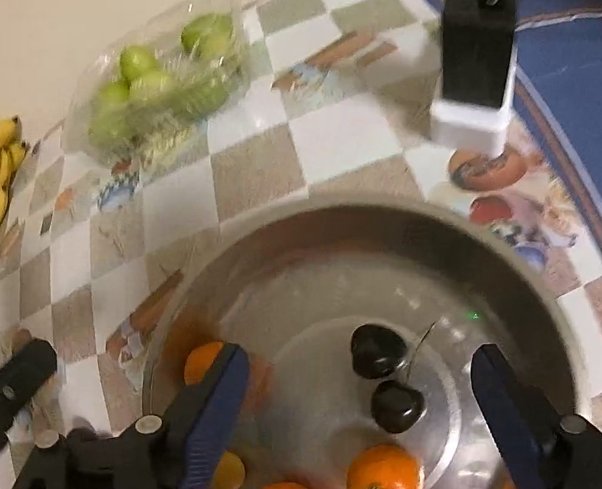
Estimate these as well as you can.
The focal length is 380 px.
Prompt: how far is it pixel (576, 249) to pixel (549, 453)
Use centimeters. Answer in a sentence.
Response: The actual distance between pixel (576, 249) and pixel (549, 453) is close to 16.5 centimeters.

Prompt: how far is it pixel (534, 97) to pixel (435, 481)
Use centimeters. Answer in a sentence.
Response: The actual distance between pixel (534, 97) and pixel (435, 481) is close to 26.0 centimeters.

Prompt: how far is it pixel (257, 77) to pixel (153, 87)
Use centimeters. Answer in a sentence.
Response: The actual distance between pixel (257, 77) and pixel (153, 87) is close to 9.3 centimeters.

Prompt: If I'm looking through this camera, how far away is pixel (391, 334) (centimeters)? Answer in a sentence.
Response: Pixel (391, 334) lies at roughly 17.8 centimeters from the camera.

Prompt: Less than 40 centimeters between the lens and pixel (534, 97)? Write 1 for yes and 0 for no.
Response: 1

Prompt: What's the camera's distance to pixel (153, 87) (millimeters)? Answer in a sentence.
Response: From the viewpoint of this photo, pixel (153, 87) is 290 millimeters away.

